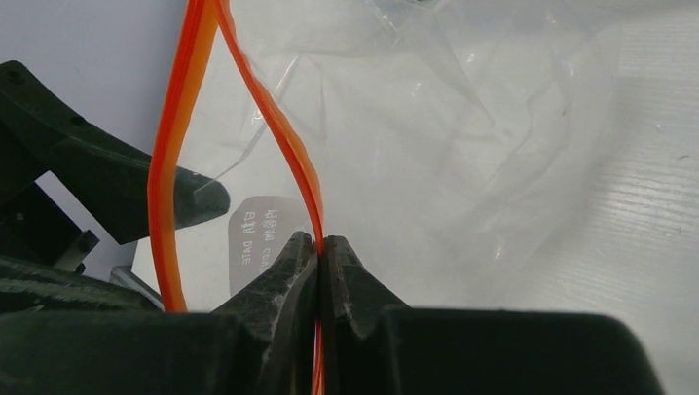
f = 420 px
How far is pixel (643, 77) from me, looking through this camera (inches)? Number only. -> 11.3
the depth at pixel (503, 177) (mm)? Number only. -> 333
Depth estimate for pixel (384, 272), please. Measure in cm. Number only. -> 38.1
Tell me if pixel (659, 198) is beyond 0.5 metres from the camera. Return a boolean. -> False
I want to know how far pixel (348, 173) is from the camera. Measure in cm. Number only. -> 41.3
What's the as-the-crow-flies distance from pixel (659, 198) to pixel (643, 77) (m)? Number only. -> 0.082
